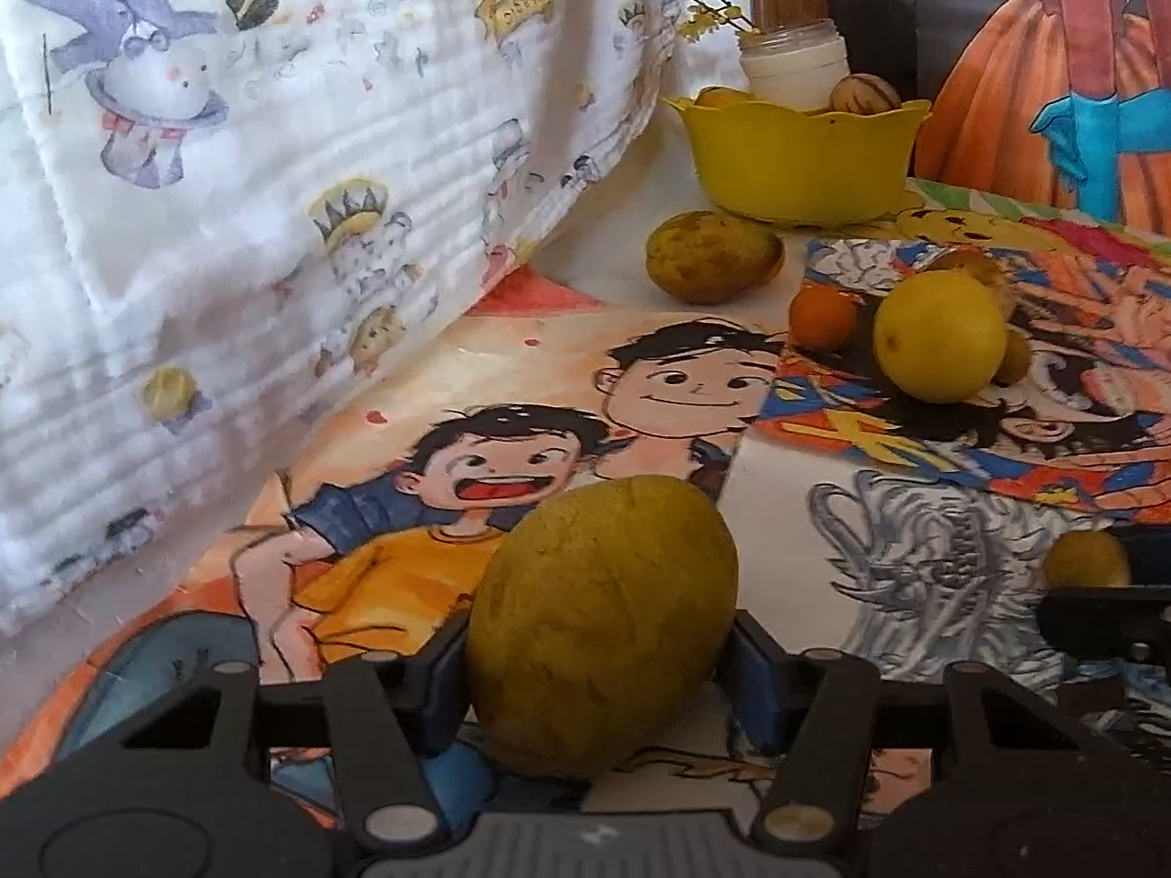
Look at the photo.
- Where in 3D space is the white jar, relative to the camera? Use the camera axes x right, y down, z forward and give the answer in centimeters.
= 13.9, -28.2, 40.9
